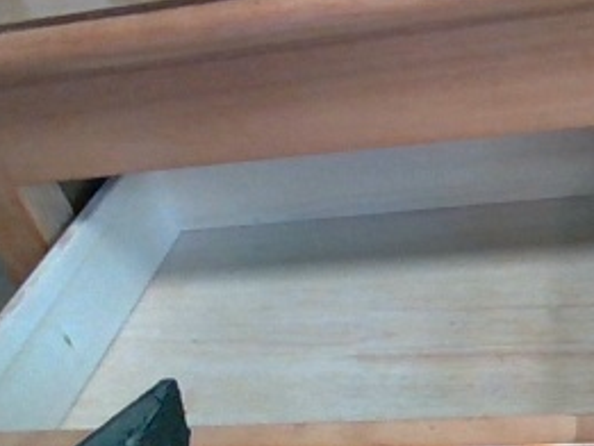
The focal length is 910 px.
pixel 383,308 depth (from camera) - 20.8 in
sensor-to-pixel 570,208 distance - 21.4 in
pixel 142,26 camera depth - 17.2 in
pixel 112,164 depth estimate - 20.0 in
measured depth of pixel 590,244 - 20.1 in
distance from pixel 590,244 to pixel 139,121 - 10.2 in
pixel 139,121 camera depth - 19.1 in
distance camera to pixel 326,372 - 19.8 in
